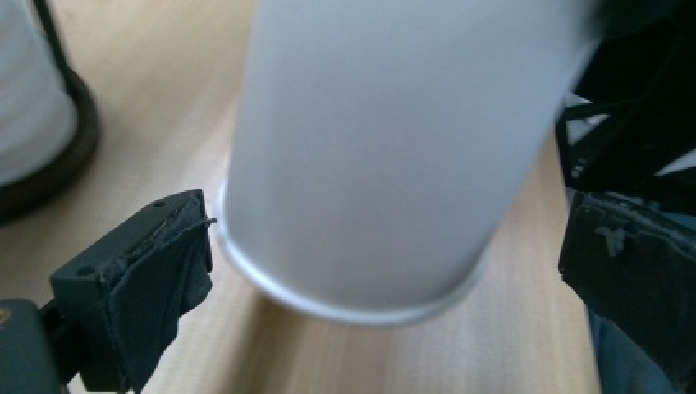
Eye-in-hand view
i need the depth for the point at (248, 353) ~14.9cm
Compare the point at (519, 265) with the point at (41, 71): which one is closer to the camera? The point at (41, 71)
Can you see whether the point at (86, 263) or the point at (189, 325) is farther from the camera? The point at (189, 325)
